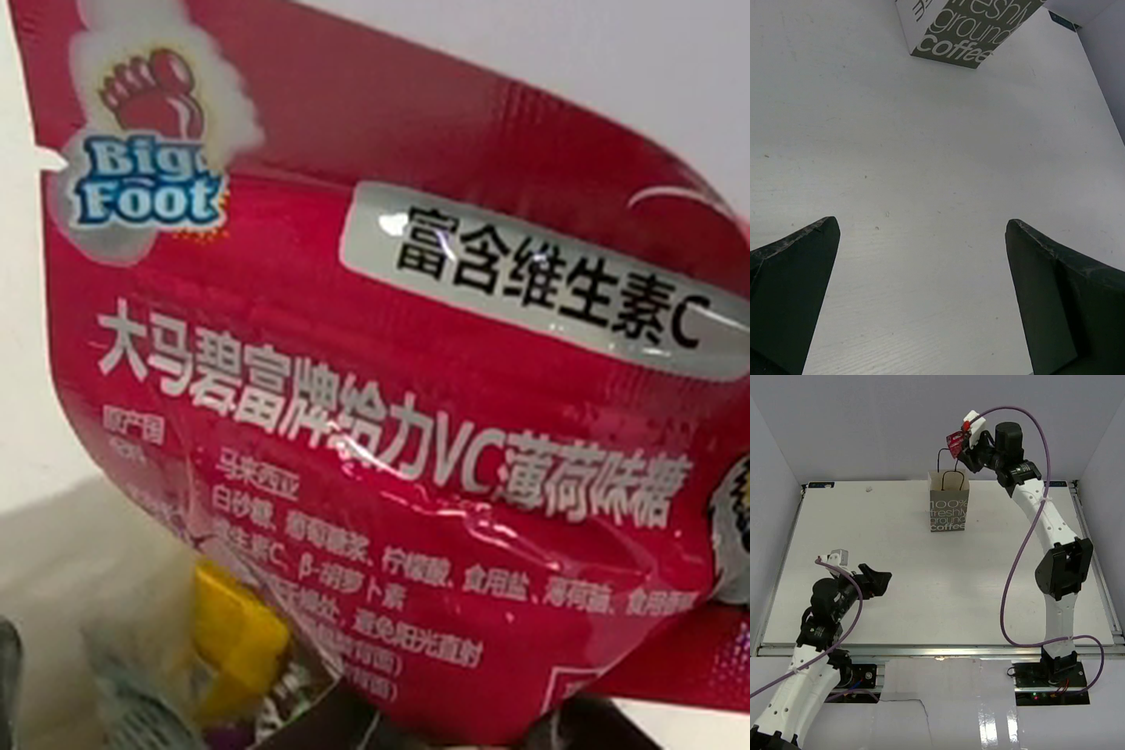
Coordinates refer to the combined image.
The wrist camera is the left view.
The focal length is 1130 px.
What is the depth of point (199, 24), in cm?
8.4
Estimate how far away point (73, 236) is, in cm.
9.1
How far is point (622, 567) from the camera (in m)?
0.095
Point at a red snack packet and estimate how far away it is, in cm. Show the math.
Position in the image: (475, 450)
Opposite edges: (302, 635), (694, 176)
Size in pixels = sqrt((694 - 302)**2 + (635 - 176)**2) = 604 px
Real size ~ 5.0 cm
Depth = focal length * real size / size in pixels = 1130 * 5.0 / 604 = 9.4 cm
